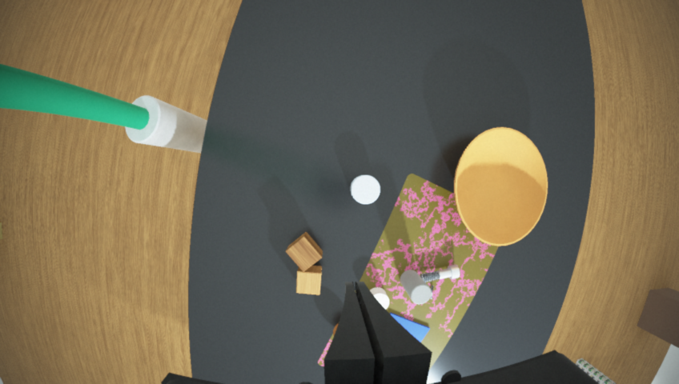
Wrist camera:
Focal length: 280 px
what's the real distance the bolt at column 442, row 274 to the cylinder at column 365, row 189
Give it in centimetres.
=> Around 20.0 centimetres.
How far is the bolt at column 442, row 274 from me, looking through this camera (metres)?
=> Around 0.446 metres.
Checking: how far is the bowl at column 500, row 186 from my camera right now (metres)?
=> Maybe 0.456 metres.
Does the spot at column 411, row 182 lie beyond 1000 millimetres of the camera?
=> No
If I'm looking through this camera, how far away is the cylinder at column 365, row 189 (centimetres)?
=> Depth: 42.7 centimetres.
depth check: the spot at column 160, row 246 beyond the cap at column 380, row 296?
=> Yes
